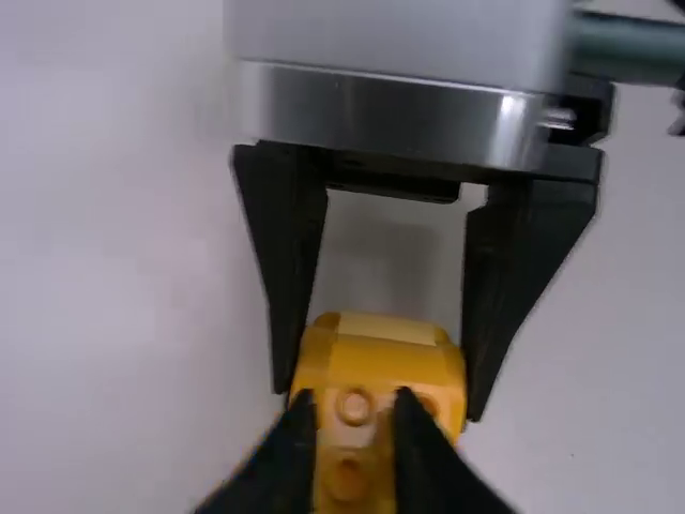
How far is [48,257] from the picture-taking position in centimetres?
17.4

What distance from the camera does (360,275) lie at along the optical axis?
0.588 feet

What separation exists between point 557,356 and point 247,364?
12.3 centimetres

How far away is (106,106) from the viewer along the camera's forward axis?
8.51 inches

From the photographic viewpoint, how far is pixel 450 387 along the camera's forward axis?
0.115 metres

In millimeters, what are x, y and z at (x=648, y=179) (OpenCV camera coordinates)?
(155, -43, 216)

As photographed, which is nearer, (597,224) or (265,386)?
(265,386)

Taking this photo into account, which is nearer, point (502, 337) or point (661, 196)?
point (502, 337)

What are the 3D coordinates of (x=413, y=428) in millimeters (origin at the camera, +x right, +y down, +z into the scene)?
(12, 33, 82)

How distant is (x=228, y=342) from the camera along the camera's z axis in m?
0.162

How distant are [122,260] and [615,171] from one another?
0.799ft

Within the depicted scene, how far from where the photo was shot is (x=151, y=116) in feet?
0.705

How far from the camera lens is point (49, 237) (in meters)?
0.179

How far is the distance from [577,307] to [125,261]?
193 mm

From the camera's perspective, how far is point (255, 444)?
6.7 centimetres

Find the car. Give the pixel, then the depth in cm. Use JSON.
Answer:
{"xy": [381, 371], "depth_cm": 10.9}

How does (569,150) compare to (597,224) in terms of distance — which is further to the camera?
(597,224)

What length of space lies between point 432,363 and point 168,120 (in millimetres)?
182
